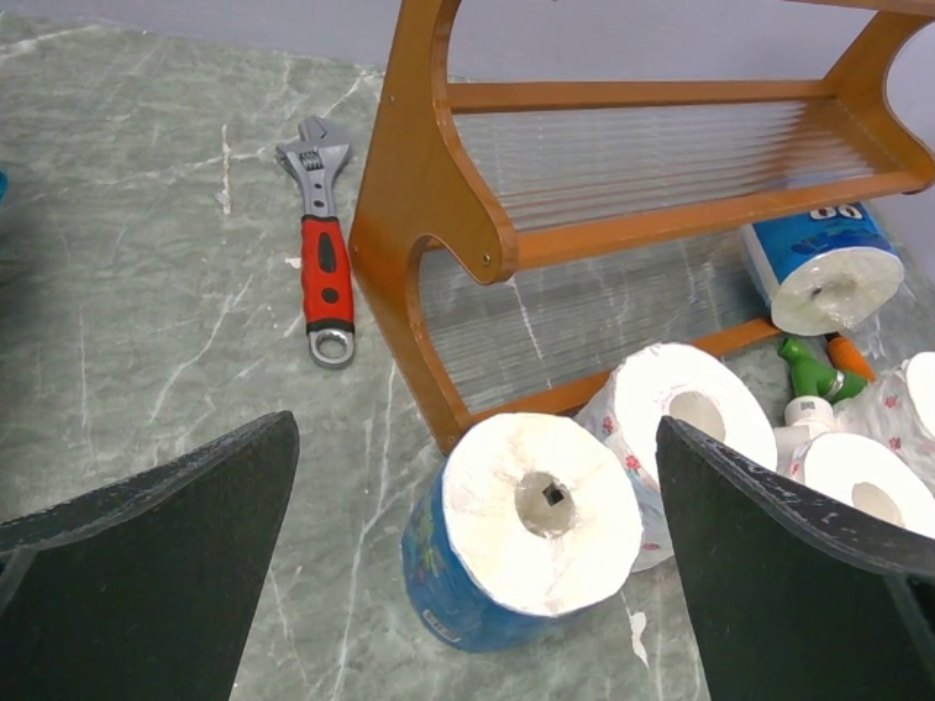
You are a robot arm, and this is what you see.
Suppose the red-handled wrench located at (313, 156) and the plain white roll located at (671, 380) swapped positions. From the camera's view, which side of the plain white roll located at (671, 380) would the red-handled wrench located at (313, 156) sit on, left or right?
right
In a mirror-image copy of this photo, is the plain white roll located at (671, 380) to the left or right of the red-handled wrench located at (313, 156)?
left
